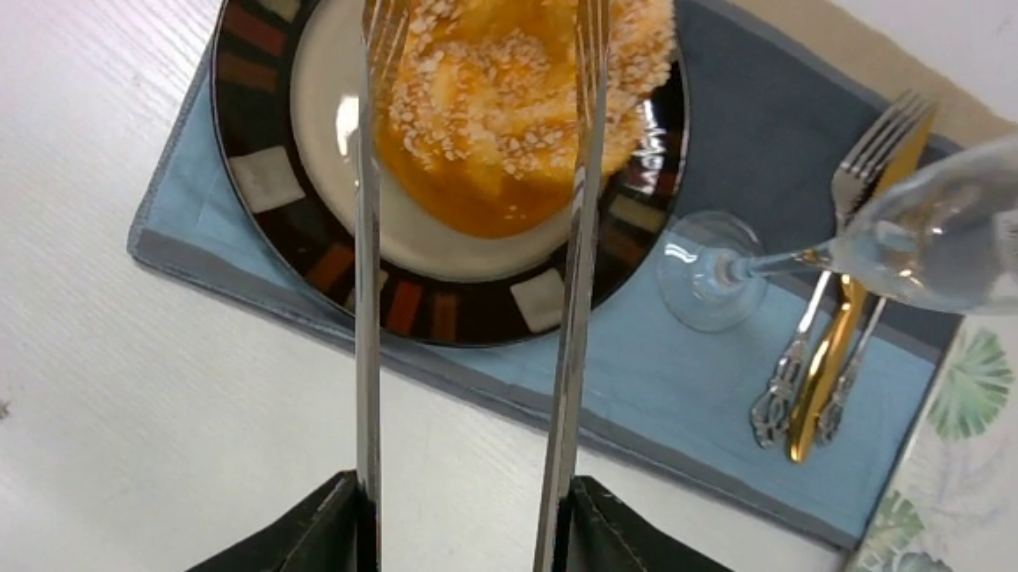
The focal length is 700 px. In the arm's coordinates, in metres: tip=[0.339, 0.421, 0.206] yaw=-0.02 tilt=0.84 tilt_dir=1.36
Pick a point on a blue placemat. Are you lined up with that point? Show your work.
Blue placemat: at (697, 396)
Spot straight below the gripper: (385, 423)
Error right in the image ≈ 0.164 m
Error up in the image ≈ 0.010 m
Image right, in the arm's axes = (cos(yaw), sin(yaw)) = (cos(-0.02), sin(-0.02)) = (1.000, -0.020)
Image up, in the arm's axes = (-sin(yaw), cos(yaw)) = (0.020, 1.000)
Move = error right × image right + error up × image up = 0.164 × (1.000, -0.020) + 0.010 × (0.020, 1.000) = (0.164, 0.007) m
Target = tip + move = (0.339, 0.421) + (0.164, 0.007) = (0.503, 0.428) m
Length of the move = √(0.164² + 0.007²) = 0.164 m
Lined up (within 0.02 m)? 0.164 ≥ 0.02, so no
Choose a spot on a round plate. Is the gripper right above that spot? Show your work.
Round plate: at (435, 296)
Spot straight below the gripper: (385, 423)
Error right in the image ≈ 0.022 m
Error up in the image ≈ 0.059 m
Image right, in the arm's axes = (cos(yaw), sin(yaw)) = (cos(-0.02), sin(-0.02)) = (1.000, -0.020)
Image up, in the arm's axes = (-sin(yaw), cos(yaw)) = (0.020, 1.000)
Move = error right × image right + error up × image up = 0.022 × (1.000, -0.020) + 0.059 × (0.020, 1.000) = (0.023, 0.059) m
Target = tip + move = (0.339, 0.421) + (0.023, 0.059) = (0.362, 0.480) m
Length of the move = √(0.023² + 0.059²) = 0.063 m
Lined up (within 0.02 m)? 0.063 ≥ 0.02, so no
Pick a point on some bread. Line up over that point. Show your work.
Bread: at (503, 95)
Spot straight below the gripper: (385, 423)
Error right in the image ≈ 0.036 m
Error up in the image ≈ 0.126 m
Image right, in the arm's axes = (cos(yaw), sin(yaw)) = (cos(-0.02), sin(-0.02)) = (1.000, -0.020)
Image up, in the arm's axes = (-sin(yaw), cos(yaw)) = (0.020, 1.000)
Move = error right × image right + error up × image up = 0.036 × (1.000, -0.020) + 0.126 × (0.020, 1.000) = (0.039, 0.125) m
Target = tip + move = (0.339, 0.421) + (0.039, 0.125) = (0.378, 0.546) m
Length of the move = √(0.039² + 0.125²) = 0.131 m
Lined up before moving (within 0.02 m)? 0.131 ≥ 0.02, so no
